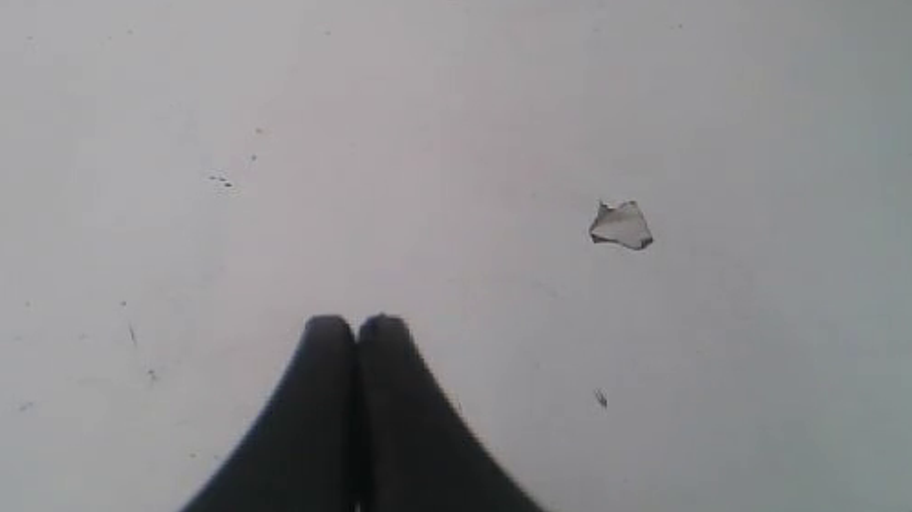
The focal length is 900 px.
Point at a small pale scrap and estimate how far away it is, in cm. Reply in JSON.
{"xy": [620, 224], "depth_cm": 31.3}
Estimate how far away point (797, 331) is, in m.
0.281
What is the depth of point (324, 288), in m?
0.291
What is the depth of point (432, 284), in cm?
29.3
